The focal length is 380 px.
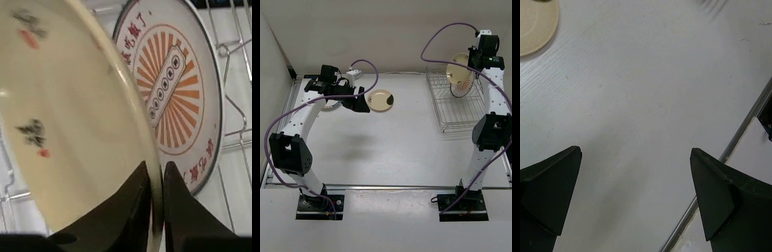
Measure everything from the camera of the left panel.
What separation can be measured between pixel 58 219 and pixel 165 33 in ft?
0.55

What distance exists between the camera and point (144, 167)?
5.30 inches

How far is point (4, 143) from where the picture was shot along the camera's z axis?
411 mm

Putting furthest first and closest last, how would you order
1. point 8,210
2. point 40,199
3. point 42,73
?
point 8,210 > point 40,199 > point 42,73

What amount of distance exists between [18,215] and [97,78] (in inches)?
10.76

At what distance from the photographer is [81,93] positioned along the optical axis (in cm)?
19.1

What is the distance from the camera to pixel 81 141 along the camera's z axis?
0.20 meters

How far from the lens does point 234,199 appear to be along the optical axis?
401 mm

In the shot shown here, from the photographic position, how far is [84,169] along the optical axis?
209mm

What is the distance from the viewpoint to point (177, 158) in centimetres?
31.8

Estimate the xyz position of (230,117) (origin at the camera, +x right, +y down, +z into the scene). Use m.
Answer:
(0.117, -0.010, 0.411)

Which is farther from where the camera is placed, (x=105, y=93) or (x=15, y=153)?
(x=15, y=153)

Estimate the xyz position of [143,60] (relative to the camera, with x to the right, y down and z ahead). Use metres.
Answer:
(0.016, -0.060, 0.347)

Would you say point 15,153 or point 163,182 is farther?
point 15,153

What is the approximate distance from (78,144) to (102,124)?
0.100ft

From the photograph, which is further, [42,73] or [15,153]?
[15,153]

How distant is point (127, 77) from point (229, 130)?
11.85 inches

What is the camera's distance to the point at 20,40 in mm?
210

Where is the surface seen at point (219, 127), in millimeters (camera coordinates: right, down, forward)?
(64, 1, 250)

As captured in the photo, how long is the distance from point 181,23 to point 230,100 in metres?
0.16

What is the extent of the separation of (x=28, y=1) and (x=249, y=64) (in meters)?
0.30

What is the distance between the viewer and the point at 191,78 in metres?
0.28

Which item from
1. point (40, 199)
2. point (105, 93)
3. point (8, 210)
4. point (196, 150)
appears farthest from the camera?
point (8, 210)
